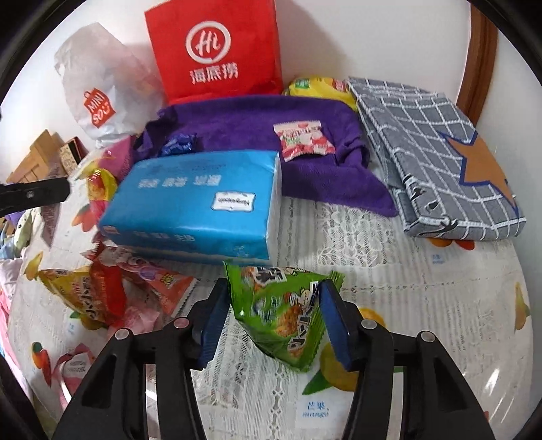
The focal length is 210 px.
Taking depth into account, what's the distance between the spot at pixel (430, 148) and the green snack packet near (283, 313)? Roughly 29.5 centimeters
The folded grey checked cloth near (437, 152) or the blue tissue pack near (200, 206), which one's closer? The blue tissue pack
From the camera, how far is the green snack packet near (283, 313)? Roughly 10.5 centimeters
I want to know how far the folded grey checked cloth near (437, 152) is from the spot at pixel (327, 391). Roughly 31.7 centimeters
Which has the larger depth value, the spot at pixel (327, 391) or the spot at pixel (430, 148)? The spot at pixel (430, 148)
